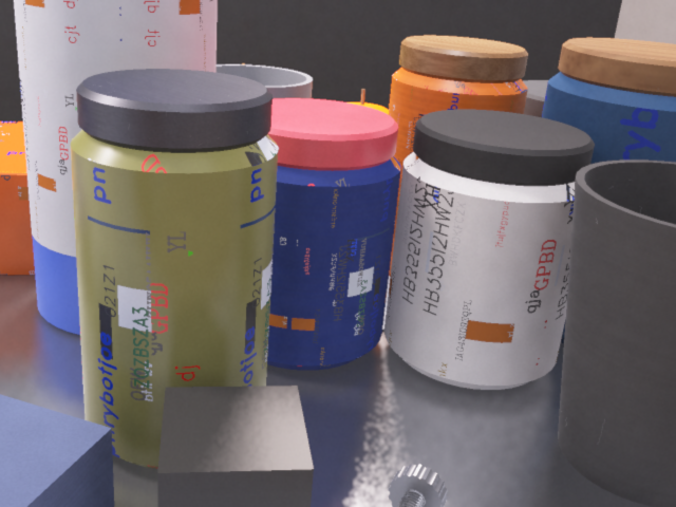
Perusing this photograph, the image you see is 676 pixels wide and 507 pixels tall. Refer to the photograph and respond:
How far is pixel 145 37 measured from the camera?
0.31 m

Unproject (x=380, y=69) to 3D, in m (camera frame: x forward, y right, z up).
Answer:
(1.018, 0.056, 0.242)

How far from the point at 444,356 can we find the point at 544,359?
4.6 centimetres

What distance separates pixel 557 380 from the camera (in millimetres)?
362

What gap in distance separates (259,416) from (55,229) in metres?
0.16

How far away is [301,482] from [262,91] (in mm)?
125

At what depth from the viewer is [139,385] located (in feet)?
0.85

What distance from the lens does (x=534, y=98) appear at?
0.47 m

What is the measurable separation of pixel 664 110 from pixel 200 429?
0.24 metres

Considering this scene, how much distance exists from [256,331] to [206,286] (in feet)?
0.11

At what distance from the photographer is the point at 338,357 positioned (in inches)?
13.55

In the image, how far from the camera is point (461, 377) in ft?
1.11

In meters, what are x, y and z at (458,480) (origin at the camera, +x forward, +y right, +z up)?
(0.289, 0.045, -0.084)

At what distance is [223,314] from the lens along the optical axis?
0.26 m

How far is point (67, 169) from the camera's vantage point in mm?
331

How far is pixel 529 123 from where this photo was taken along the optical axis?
0.35 m

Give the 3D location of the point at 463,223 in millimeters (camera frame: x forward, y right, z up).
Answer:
(315, 51, 12)

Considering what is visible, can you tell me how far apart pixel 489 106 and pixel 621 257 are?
0.524 ft
